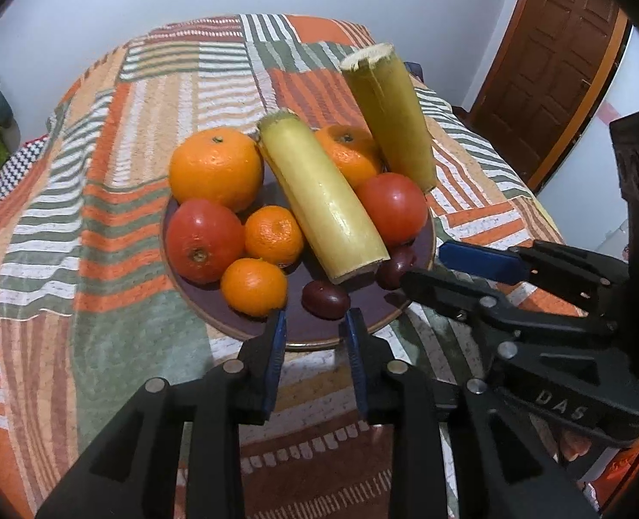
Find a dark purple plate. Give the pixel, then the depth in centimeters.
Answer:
[372,312], 14.6 centimeters

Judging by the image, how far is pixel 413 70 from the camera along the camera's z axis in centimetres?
106.1

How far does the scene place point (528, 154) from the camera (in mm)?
1330

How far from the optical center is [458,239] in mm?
190

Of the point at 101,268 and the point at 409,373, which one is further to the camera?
the point at 101,268

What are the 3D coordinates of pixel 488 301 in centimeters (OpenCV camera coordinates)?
(6.8, 1.7, 8.9)

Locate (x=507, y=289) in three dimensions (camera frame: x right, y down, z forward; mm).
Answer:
(147, 25, 169)

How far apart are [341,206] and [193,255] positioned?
3.16 inches

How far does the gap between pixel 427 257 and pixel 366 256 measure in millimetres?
56

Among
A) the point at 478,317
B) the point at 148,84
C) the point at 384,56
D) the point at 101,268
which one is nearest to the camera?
the point at 478,317

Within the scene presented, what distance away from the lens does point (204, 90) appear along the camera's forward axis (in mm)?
259

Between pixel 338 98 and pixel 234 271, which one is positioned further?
pixel 338 98

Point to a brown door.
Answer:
(549, 71)

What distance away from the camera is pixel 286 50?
33.3cm

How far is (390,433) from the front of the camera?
114 millimetres

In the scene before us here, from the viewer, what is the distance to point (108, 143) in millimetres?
187

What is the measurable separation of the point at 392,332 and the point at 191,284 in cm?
11.9

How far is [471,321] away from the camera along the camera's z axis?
92 millimetres

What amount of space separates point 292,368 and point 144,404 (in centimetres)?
8.6
